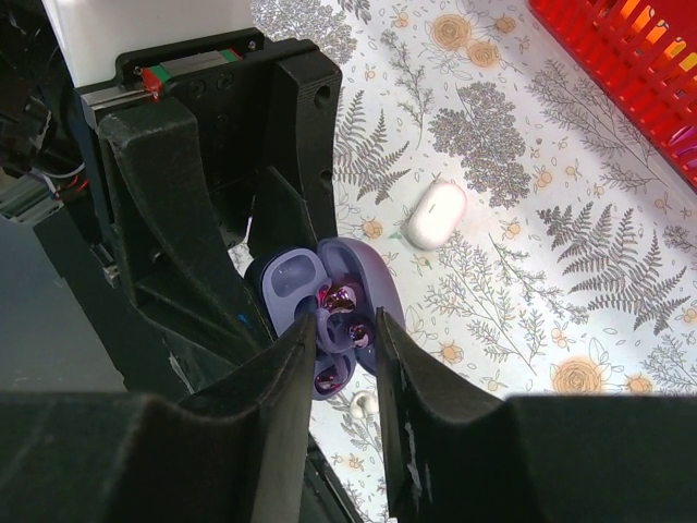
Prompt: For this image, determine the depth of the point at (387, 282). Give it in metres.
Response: around 0.157 metres

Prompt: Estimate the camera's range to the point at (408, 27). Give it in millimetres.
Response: around 441 millimetres

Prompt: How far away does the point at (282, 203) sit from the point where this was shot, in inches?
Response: around 6.6 inches

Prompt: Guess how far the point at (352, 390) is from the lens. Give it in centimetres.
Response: around 40.4 centimetres

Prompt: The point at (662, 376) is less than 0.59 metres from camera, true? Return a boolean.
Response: true

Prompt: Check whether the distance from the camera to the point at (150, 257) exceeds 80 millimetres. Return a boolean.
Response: true

